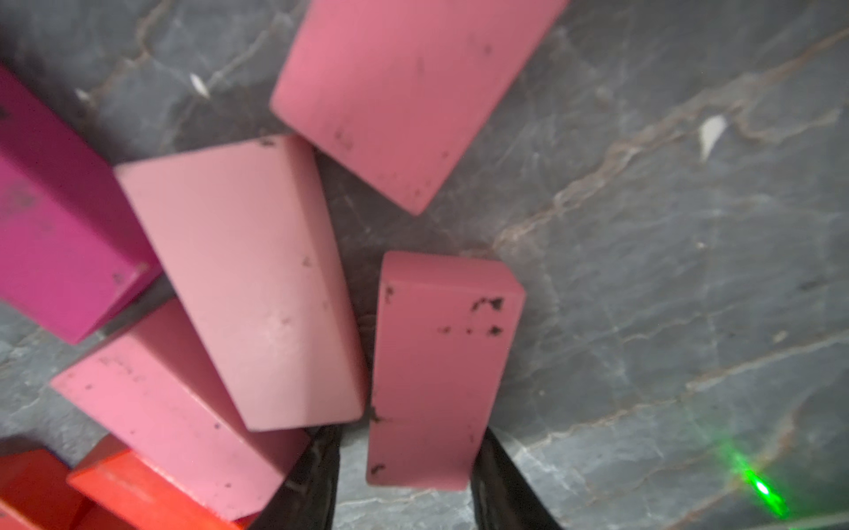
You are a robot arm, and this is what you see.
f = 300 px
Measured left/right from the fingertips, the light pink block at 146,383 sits 5.8 cm left.
